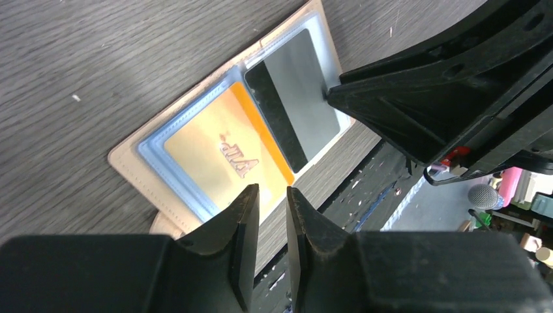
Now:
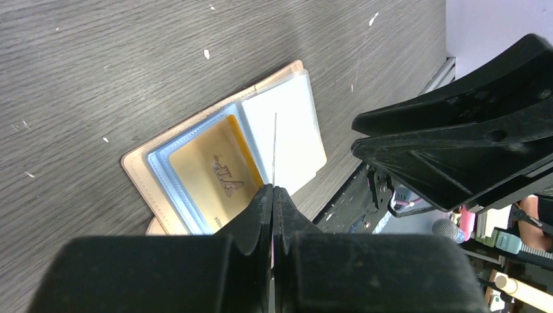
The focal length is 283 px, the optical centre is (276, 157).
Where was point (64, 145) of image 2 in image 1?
[22, 105]
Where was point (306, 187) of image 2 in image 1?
[331, 151]
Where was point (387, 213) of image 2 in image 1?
[421, 179]
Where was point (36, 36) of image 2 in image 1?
out of view
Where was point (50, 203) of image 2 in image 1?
[14, 175]
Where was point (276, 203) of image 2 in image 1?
on the gripper
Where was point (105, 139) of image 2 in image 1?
[76, 97]
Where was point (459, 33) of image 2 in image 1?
out of view
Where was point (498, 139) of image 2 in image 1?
moved
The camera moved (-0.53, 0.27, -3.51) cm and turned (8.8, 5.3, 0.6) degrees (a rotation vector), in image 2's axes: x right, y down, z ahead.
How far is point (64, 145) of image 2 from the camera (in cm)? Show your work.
In image 1: (22, 105)
Lens distortion: small
Corrected for the turn = (22, 105) rotated by (-8.8, -5.3, -0.6) degrees = (-25, 149)
Disparity in x = -25 − 64 = -89 px
Pixels from centre = -25 − 276 = -301 px
Depth = (focal length × move right − pixels from centre × move ahead) ÷ disparity = (283 × (-0.53) − (-301) × (-3.51)) ÷ (-89) = (-149.99 − 1056.51) ÷ (-89) = -1206.5 ÷ (-89) = 13.6 cm
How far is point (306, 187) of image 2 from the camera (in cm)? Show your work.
In image 1: (331, 151)
Lens distortion: small
Corrected for the turn = (331, 151) rotated by (-8.8, -5.3, -0.6) degrees = (305, 194)
Disparity in y = 194 − 187 = 7 px, too small to triangulate
Estimated depth ≈ 27.9 cm
